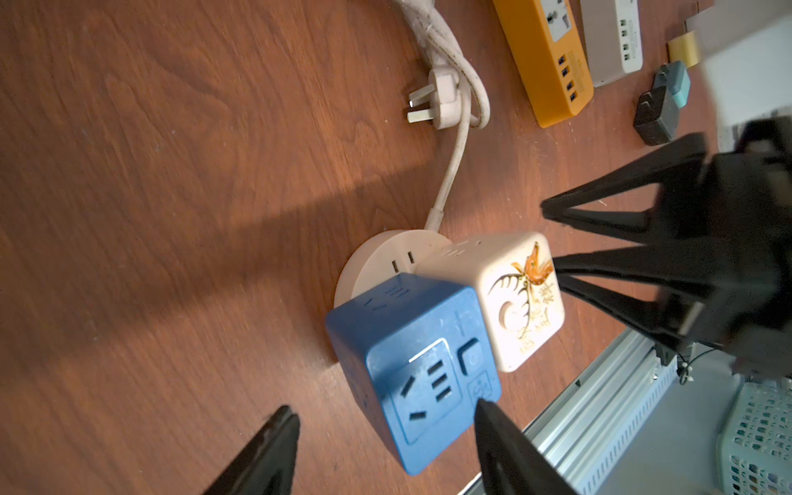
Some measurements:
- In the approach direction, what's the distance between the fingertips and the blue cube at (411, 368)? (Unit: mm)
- about 16mm
